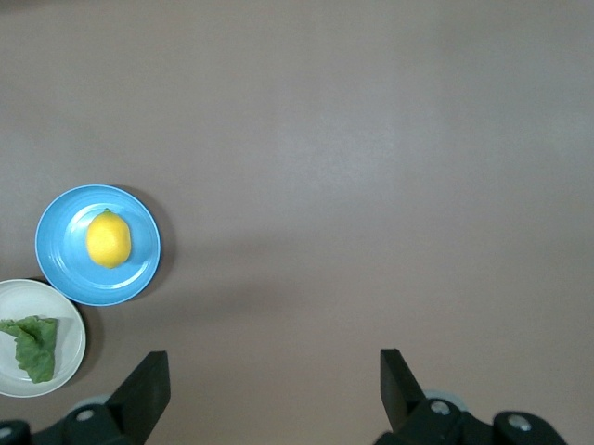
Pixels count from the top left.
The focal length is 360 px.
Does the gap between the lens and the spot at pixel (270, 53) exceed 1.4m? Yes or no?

No.

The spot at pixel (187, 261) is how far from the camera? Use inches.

Around 23.9in.

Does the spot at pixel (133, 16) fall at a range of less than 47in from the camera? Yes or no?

Yes.

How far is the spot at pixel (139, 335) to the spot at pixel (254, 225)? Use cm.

Around 27.5cm.

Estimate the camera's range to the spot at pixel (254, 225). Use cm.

Around 60.6cm.

